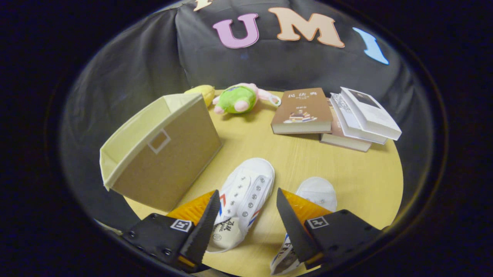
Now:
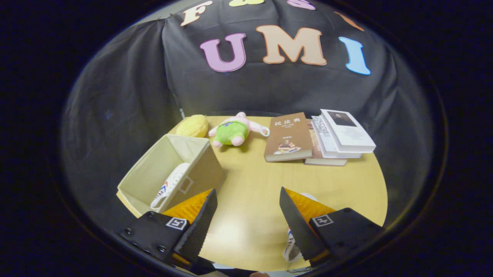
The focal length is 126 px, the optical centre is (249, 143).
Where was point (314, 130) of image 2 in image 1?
[333, 107]
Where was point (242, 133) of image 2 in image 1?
[248, 98]
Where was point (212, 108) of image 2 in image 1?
[223, 83]
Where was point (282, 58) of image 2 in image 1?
[298, 36]
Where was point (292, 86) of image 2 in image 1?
[309, 64]
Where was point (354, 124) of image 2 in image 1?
[378, 107]
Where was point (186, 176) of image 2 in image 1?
[161, 129]
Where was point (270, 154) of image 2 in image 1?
[279, 122]
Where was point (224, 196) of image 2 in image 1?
[214, 170]
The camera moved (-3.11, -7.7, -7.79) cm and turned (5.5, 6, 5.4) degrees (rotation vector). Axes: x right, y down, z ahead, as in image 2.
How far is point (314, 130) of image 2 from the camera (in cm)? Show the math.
Match in image 1: (333, 107)
Lens distortion: too large to triangulate
Depth by eye ≈ 50.1 cm
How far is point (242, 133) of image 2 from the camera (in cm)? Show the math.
Match in image 1: (248, 98)
Lens distortion: too large to triangulate
Depth by eye ≈ 47.2 cm
